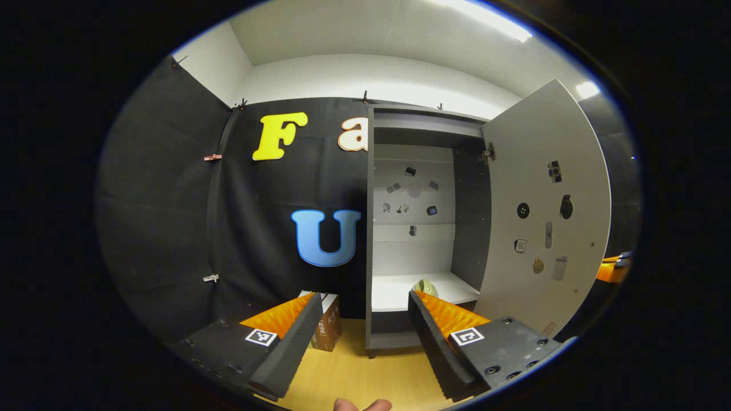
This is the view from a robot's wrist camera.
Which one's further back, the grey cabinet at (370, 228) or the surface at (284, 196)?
surface at (284, 196)
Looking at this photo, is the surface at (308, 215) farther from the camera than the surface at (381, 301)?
yes
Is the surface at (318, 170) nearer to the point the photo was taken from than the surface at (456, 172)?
no
